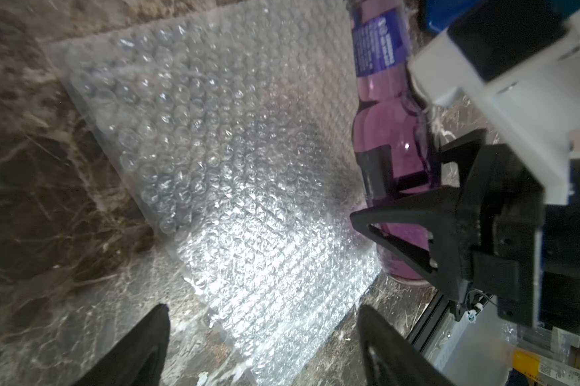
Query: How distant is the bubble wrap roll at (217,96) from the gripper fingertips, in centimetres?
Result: Something like 11.9 cm.
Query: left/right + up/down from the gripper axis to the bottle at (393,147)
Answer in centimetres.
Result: Move 8.3 cm right and 4.6 cm up.
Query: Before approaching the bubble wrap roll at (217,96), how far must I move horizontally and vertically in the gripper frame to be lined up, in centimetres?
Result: Shift 2.8 cm left and 7.4 cm up.
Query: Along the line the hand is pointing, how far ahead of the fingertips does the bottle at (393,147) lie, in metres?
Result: 0.076 m ahead.
